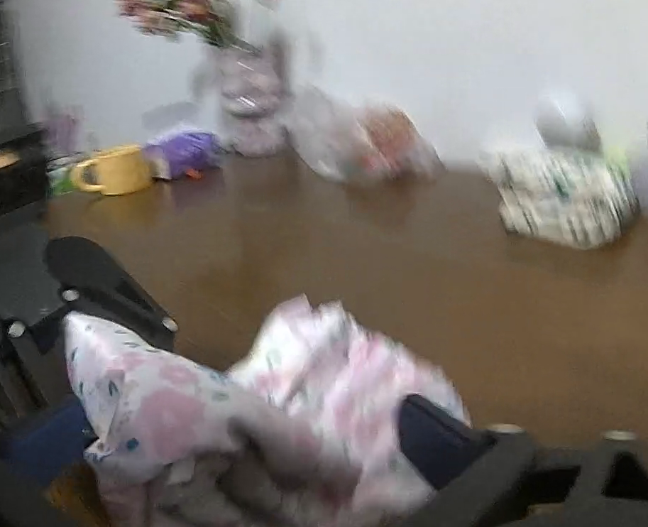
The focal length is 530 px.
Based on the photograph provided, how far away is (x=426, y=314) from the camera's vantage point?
1.393 feet

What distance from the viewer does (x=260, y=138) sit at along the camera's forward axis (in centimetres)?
113.3

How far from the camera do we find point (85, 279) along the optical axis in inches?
10.70

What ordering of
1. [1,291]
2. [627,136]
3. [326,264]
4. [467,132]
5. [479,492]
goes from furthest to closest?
[467,132]
[627,136]
[326,264]
[1,291]
[479,492]

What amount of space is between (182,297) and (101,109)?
5.795ft

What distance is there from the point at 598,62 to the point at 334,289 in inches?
20.44

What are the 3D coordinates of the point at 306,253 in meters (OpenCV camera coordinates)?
(-0.018, -0.011, 0.573)

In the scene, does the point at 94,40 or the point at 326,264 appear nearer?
the point at 326,264

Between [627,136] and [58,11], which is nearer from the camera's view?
[627,136]

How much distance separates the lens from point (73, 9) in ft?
6.025

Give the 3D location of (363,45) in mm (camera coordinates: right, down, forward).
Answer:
(85, -410, 948)

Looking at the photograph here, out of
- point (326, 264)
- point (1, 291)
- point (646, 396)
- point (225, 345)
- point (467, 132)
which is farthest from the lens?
point (467, 132)

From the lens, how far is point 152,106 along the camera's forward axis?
5.381 feet

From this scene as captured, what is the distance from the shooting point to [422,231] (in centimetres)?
59.9

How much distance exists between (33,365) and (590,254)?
50.0 centimetres

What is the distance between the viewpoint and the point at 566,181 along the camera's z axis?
0.540 m

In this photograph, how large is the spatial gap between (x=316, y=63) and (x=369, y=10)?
187 mm

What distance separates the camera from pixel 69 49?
6.567 ft

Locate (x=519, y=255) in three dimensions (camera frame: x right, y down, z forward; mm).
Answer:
(199, -9, 514)

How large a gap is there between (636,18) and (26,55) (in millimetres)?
2943

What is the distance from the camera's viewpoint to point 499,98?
2.585ft

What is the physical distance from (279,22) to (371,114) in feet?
1.373

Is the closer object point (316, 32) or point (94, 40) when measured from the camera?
point (316, 32)
